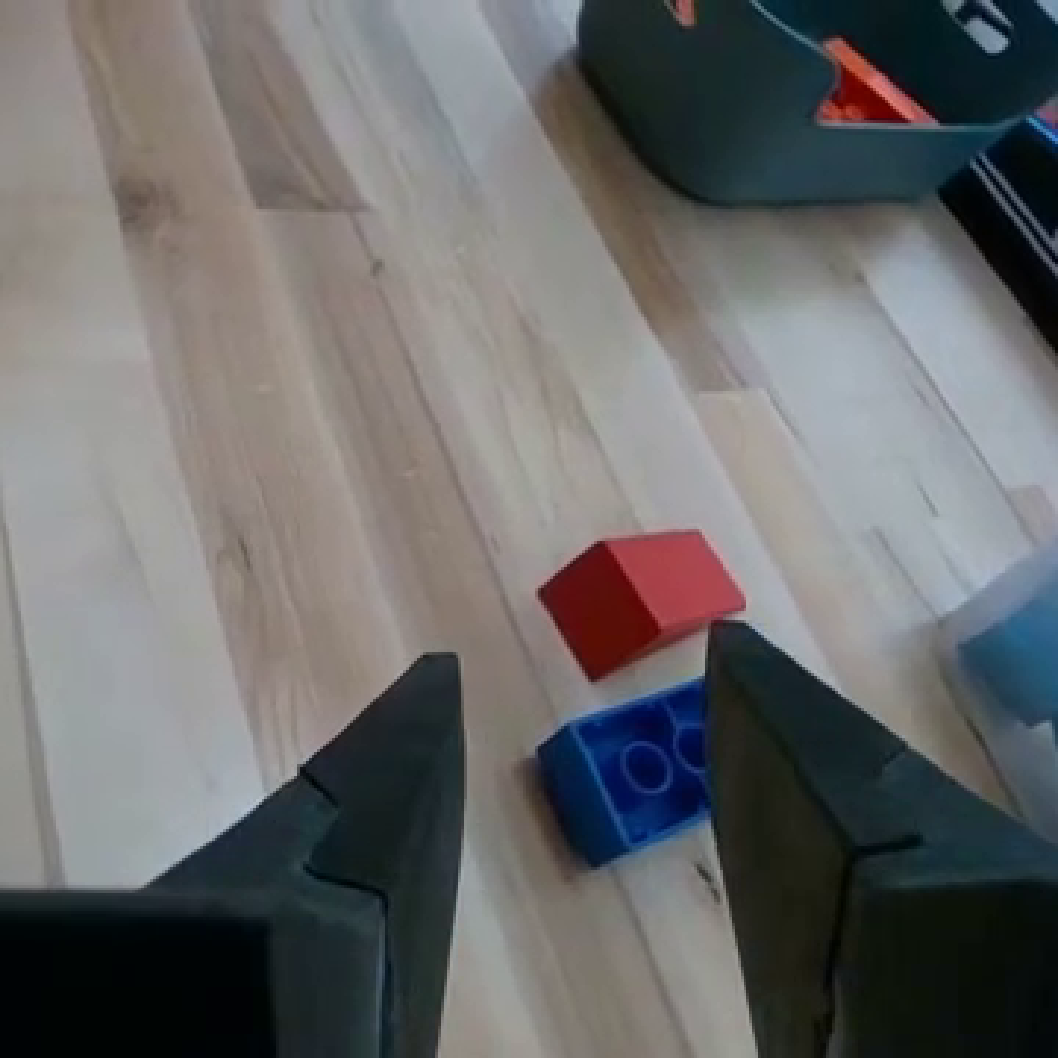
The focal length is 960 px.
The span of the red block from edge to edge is 3.0 centimeters.
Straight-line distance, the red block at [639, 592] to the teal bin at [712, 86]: 21.7 centimeters.
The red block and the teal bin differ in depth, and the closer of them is the red block.
